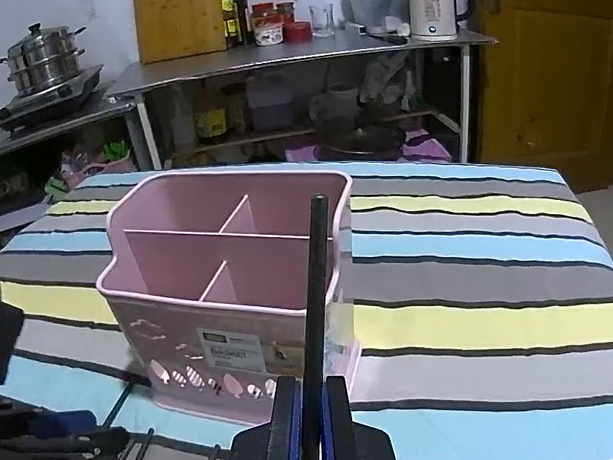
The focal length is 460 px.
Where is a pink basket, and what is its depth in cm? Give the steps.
Pixel: (186, 276)
Edge pixels: (220, 170), (233, 420)
Apparent span = √((233 - 220)² + (420 - 170)²) = 250 px
Physical span ≈ 16.7 cm
Distance from the camera = focal length · physical span / apparent span = 460 · 16.7 / 250 = 30.7 cm
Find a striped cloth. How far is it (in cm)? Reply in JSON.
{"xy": [513, 369], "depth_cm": 29.4}
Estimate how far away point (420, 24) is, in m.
1.185
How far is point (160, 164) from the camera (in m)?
1.297
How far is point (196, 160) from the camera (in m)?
1.620
